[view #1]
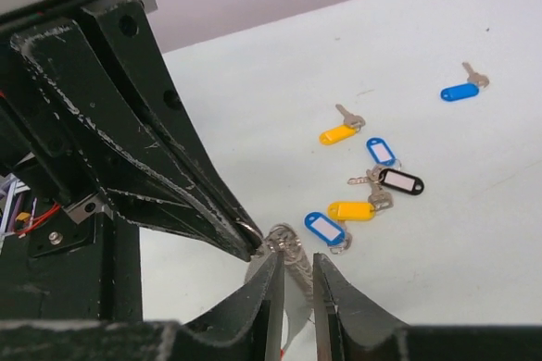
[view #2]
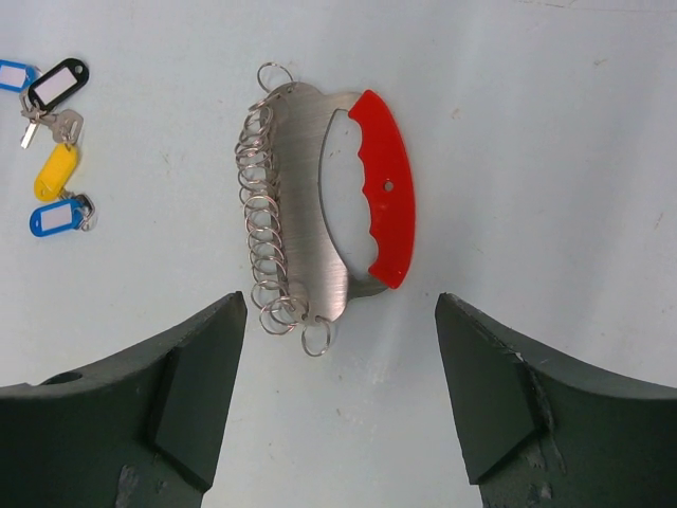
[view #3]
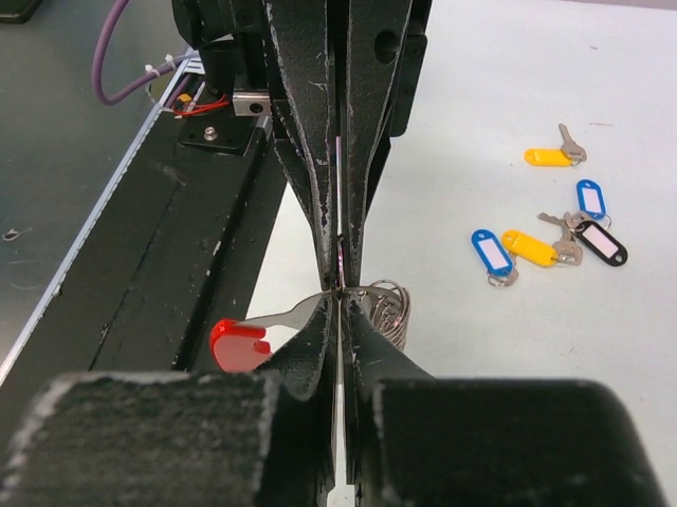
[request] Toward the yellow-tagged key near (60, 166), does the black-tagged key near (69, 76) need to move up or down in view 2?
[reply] down
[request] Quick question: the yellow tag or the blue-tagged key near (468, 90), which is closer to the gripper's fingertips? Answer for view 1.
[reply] yellow tag
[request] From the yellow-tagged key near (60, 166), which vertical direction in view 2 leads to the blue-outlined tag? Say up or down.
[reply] up
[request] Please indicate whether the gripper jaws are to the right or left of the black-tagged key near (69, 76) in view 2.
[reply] right
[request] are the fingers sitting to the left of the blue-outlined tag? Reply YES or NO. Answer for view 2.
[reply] NO
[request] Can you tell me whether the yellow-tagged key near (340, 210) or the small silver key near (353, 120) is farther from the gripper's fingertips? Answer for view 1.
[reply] small silver key
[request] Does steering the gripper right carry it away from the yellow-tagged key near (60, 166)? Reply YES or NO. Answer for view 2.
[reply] YES
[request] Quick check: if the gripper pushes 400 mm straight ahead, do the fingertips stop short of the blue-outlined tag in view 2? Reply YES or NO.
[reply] NO
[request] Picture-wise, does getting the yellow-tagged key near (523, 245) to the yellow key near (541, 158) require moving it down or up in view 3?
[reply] up
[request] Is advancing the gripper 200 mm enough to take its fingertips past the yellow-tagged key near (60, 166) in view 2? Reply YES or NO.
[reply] YES
